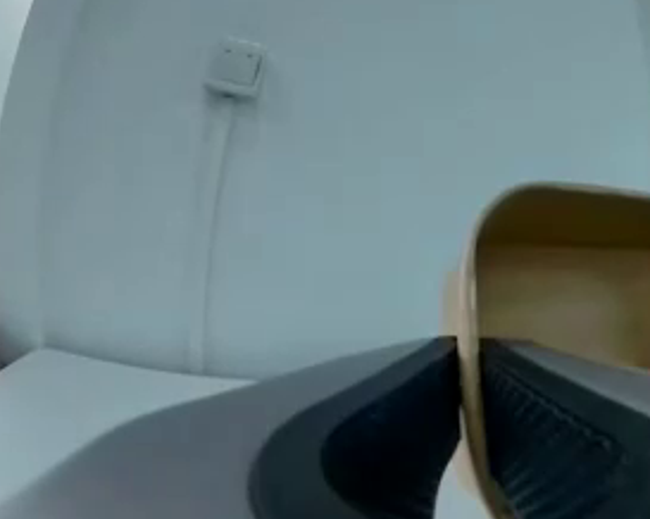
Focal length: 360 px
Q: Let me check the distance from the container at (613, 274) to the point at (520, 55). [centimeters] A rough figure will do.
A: approx. 73 centimeters
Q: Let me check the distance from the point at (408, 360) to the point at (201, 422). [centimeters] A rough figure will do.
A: approx. 5 centimeters
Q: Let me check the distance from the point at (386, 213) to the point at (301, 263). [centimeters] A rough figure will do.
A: approx. 18 centimeters
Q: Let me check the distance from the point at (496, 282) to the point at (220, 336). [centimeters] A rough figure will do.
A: approx. 59 centimeters
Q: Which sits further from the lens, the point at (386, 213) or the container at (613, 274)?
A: the point at (386, 213)
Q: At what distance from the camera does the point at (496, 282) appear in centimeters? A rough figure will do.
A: approx. 13 centimeters
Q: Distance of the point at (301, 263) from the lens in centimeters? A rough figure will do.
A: approx. 66 centimeters
